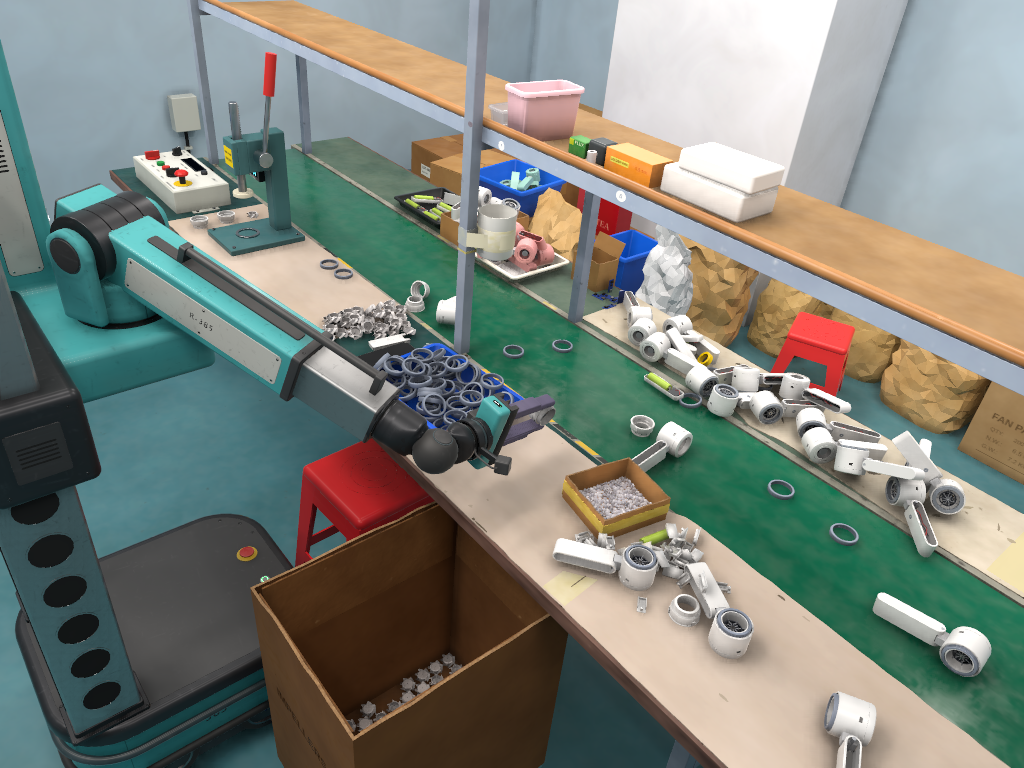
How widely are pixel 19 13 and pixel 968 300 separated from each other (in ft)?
11.91

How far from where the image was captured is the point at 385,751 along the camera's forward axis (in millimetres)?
1196

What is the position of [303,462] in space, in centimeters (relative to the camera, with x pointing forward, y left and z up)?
(258.9, 69.3, -26.1)

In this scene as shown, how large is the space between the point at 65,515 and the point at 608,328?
125.3 centimetres

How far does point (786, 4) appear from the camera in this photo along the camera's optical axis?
117.85 inches

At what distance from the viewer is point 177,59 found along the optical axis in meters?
3.62

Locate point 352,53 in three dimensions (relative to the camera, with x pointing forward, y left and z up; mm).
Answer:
(2051, 420, 870)

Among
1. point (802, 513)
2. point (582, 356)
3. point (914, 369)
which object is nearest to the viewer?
point (802, 513)

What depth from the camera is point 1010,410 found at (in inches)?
108.61

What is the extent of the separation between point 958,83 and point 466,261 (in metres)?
2.54

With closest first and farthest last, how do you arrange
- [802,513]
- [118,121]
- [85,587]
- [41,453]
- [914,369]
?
[41,453] < [85,587] < [802,513] < [914,369] < [118,121]

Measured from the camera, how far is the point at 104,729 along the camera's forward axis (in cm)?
149.0

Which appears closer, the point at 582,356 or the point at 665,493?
the point at 665,493

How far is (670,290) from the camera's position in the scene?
304.0 cm

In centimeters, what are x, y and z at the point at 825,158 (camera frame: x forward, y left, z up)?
(334.3, -134.6, 96.8)

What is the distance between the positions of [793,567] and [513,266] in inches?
46.29

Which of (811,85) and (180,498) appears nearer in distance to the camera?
(180,498)

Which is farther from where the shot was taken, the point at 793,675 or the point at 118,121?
the point at 118,121

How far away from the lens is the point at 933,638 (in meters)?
1.21

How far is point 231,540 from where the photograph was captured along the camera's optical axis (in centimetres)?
192.0

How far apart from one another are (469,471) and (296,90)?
128.28 inches

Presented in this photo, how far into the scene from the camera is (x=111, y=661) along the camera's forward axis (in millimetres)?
1434

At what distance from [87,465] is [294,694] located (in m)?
0.51
